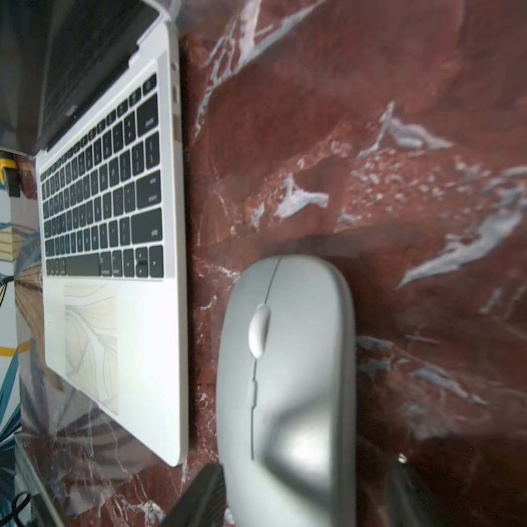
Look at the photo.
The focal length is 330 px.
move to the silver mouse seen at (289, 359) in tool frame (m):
0.01 left, 0.03 up, 0.02 forward
